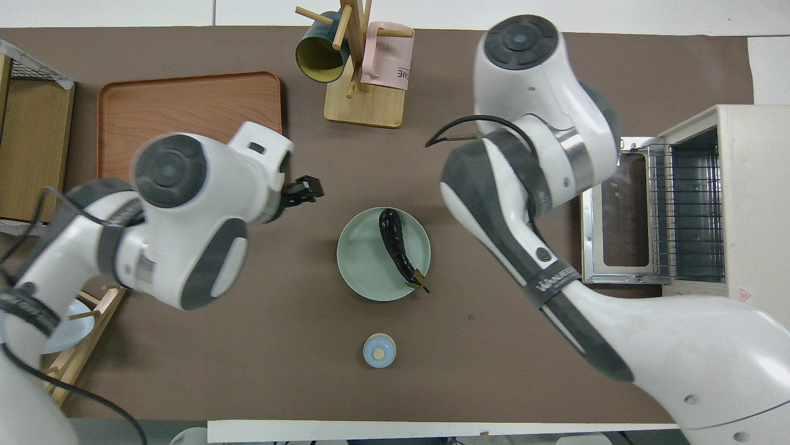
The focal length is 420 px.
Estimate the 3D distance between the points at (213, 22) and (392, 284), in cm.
66.2
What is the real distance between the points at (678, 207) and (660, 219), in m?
0.044
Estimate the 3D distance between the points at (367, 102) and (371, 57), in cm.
20.2
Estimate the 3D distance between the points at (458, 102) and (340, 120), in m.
0.248
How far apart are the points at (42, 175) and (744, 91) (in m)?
1.443
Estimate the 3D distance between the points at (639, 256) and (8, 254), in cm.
125.2
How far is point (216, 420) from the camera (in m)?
0.813
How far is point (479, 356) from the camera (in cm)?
83.7
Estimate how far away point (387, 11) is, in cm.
89.0
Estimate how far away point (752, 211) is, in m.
0.658
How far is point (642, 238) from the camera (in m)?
0.843
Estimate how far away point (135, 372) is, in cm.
81.6
